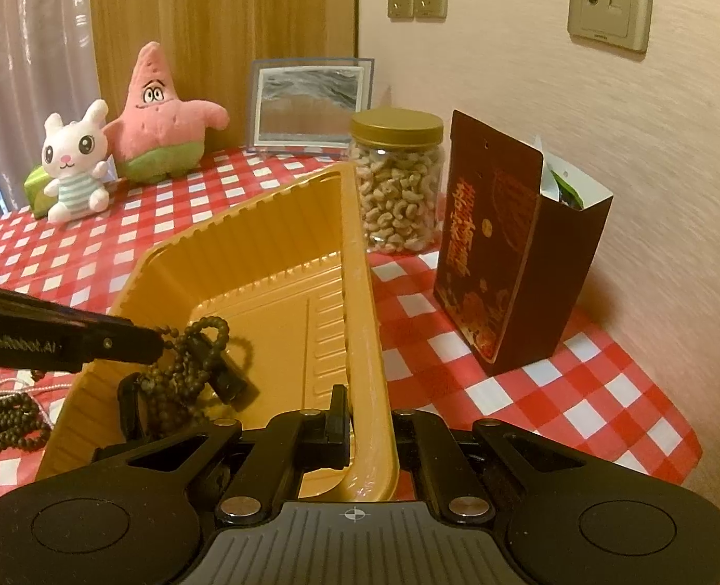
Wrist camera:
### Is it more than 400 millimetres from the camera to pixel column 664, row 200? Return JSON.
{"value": false}

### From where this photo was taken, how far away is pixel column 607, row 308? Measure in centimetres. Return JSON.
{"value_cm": 30.3}

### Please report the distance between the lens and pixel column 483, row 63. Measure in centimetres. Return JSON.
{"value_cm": 37.7}

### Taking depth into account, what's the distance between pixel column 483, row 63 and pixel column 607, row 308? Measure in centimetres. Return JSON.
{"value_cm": 29.9}

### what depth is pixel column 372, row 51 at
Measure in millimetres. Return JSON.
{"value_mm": 613}

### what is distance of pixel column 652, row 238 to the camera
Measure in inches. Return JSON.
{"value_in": 9.6}

